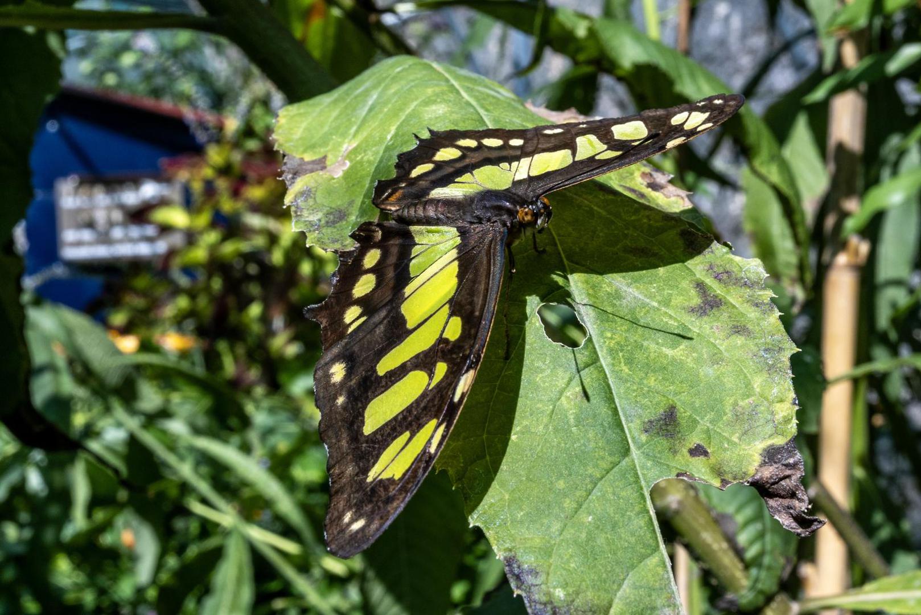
How far do you reckon the butterfly at (x=445, y=293) is from the point at (x=405, y=277)? Use a full sentence.
Answer: The vector from the butterfly at (x=445, y=293) to the point at (x=405, y=277) has a length of 0.8 cm.
Tell me how far into the scene the butterfly sits, measured from the camera. Use a full sentence.
Answer: The distance from the camera to the butterfly is 17.1 cm.
distance from camera to the point at (x=405, y=277)? Use a full sentence.
Answer: Judging by eye, the point at (x=405, y=277) is 17.6 cm from the camera.
Please tell me the depth of the point at (x=771, y=429) as seen from the camera. Use a full sentence.
Answer: The point at (x=771, y=429) sits 15.3 cm from the camera.
Measure how far the point at (x=718, y=407) and the point at (x=365, y=130) are from each other. Use a full sentence.
Answer: A straight line from the point at (x=718, y=407) to the point at (x=365, y=130) would be 5.9 cm long.
Please report the distance between the lens and the point at (x=718, y=407). Use a full sentence.
Answer: The camera sees the point at (x=718, y=407) at a depth of 15.5 cm.
